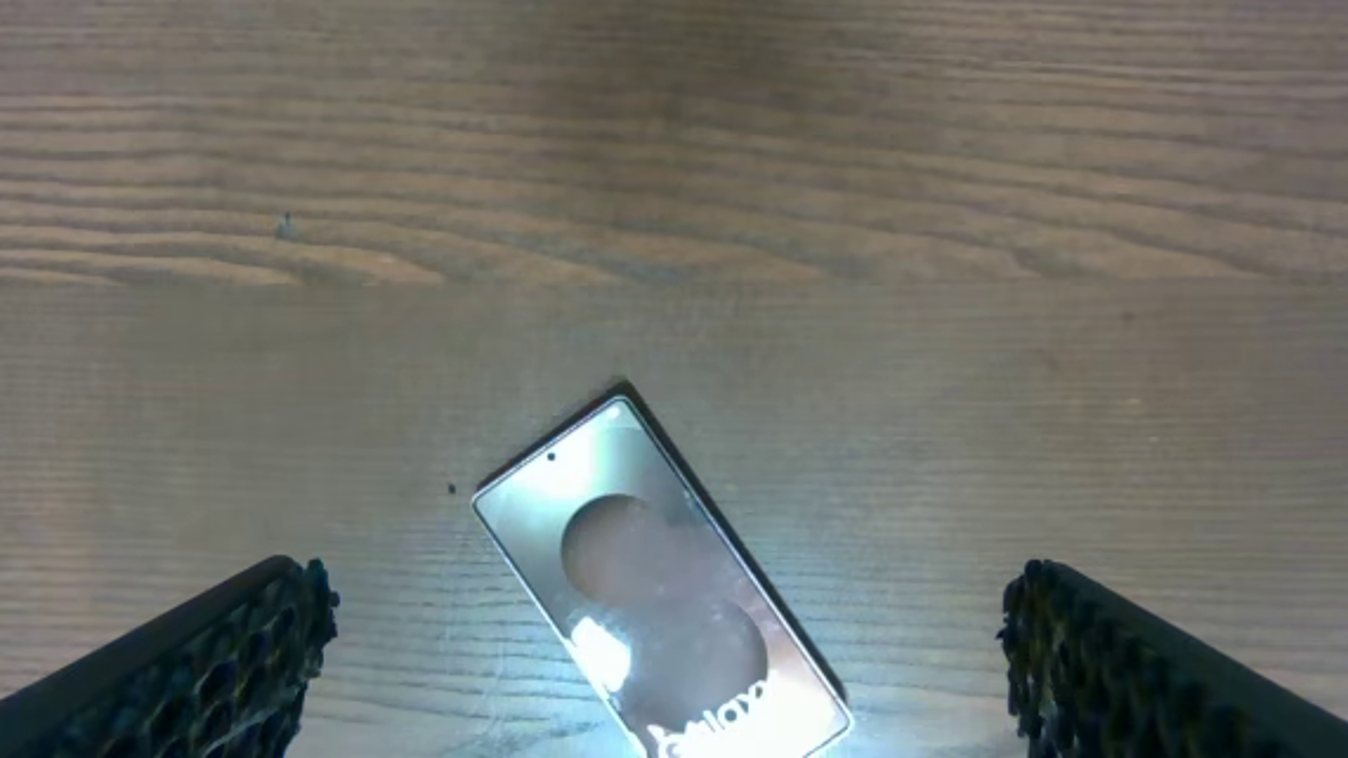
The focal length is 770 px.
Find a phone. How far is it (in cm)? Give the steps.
Pixel: (688, 648)
Endpoints: (579, 664), (741, 553)
Span in pixels = √((741 - 579)² + (664 - 553)²) = 196 px
Physical span ≈ 7.8 cm
Distance = focal length × physical span / span in pixels = 770 × 7.8 / 196 = 30.6 cm
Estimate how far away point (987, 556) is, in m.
0.32
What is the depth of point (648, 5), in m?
0.32
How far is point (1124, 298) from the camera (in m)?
0.32
